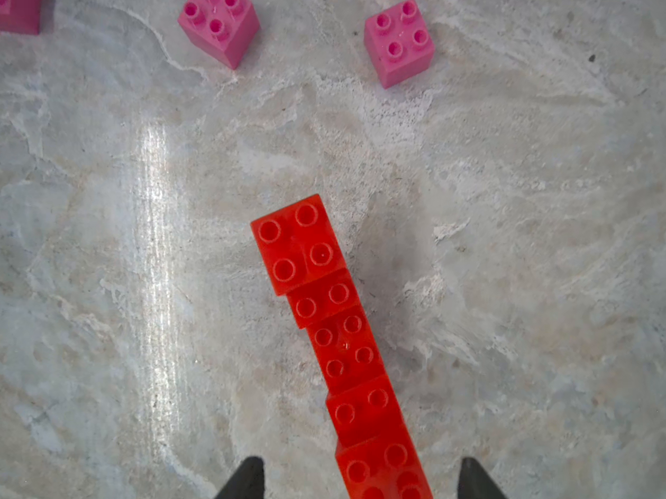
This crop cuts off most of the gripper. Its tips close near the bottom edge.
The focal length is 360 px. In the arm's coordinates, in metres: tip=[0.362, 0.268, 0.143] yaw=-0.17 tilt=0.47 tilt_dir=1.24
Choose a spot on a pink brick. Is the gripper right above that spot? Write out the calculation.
Pink brick: at (217, 19)
Spot straight below the gripper: (359, 401)
Offset right in the picture ≈ -0.078 m
Offset up in the picture ≈ 0.181 m
Picture right, in the arm's axes = (cos(yaw), sin(yaw)) = (cos(-0.17), sin(-0.17)) = (0.986, -0.169)
Picture up, in the arm's axes = (-sin(yaw), cos(yaw)) = (0.169, 0.986)
Move = offset right · picture right + offset up · picture up = -0.078 · (0.986, -0.169) + 0.181 · (0.169, 0.986) = (-0.046, 0.192) m
Target = tip + move = (0.362, 0.268) + (-0.046, 0.192) = (0.316, 0.460) m
Distance to move = √((-0.046)² + 0.192²) = 0.197 m
Lined up (within 0.02 m)? 0.197 ≥ 0.02, so no
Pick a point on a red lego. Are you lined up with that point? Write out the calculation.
Red lego: at (295, 237)
Spot straight below the gripper: (359, 401)
Offset right in the picture ≈ -0.027 m
Offset up in the picture ≈ 0.064 m
Picture right, in the arm's axes = (cos(yaw), sin(yaw)) = (cos(-0.17), sin(-0.17)) = (0.986, -0.169)
Picture up, in the arm's axes = (-sin(yaw), cos(yaw)) = (0.169, 0.986)
Move = offset right · picture right + offset up · picture up = -0.027 · (0.986, -0.169) + 0.064 · (0.169, 0.986) = (-0.016, 0.068) m
Target = tip + move = (0.362, 0.268) + (-0.016, 0.068) = (0.346, 0.336) m
Distance to move = √((-0.016)² + 0.068²) = 0.070 m
Lined up (within 0.02 m)? 0.070 ≥ 0.02, so no
